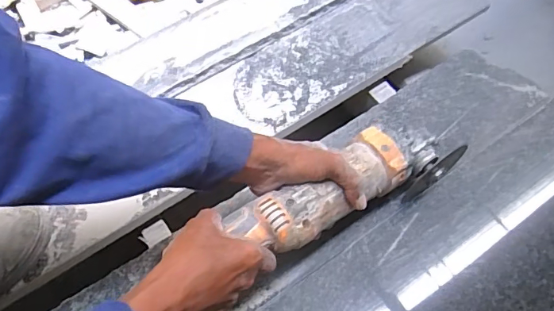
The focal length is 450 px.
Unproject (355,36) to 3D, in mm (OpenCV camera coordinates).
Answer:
(122, -184, 698)

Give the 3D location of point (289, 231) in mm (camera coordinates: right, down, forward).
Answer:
(12, 75, 444)

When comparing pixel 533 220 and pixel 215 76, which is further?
pixel 215 76

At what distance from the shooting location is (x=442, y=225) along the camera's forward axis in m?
0.550

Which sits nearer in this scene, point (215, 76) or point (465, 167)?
point (465, 167)

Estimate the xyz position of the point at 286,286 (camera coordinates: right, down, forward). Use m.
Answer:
(0.012, 0.152, 0.523)

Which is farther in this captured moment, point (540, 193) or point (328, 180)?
point (540, 193)

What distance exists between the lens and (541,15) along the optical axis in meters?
0.890

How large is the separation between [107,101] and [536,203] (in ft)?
1.660

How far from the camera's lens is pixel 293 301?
51.6cm

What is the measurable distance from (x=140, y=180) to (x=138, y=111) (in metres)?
0.056

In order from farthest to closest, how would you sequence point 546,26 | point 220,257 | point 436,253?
1. point 546,26
2. point 436,253
3. point 220,257

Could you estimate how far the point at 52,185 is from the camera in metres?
0.333

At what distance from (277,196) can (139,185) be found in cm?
14.5

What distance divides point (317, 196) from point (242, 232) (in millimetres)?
84

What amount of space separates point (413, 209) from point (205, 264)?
0.981 feet

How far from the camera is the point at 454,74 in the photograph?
654 millimetres

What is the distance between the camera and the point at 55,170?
0.329 metres

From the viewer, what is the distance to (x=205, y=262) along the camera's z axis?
1.223 feet

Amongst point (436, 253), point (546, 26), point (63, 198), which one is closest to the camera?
point (63, 198)

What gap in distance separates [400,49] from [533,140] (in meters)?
0.223

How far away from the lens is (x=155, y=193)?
0.587m

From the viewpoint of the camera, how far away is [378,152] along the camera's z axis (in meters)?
0.498
